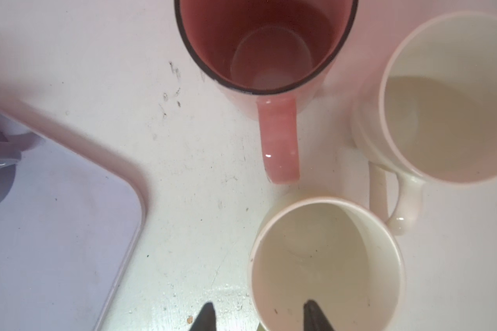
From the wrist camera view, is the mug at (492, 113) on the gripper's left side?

Nope.

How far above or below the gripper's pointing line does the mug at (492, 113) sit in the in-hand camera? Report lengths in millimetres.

46 millimetres up.

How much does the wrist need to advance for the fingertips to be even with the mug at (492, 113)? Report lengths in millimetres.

83 millimetres.

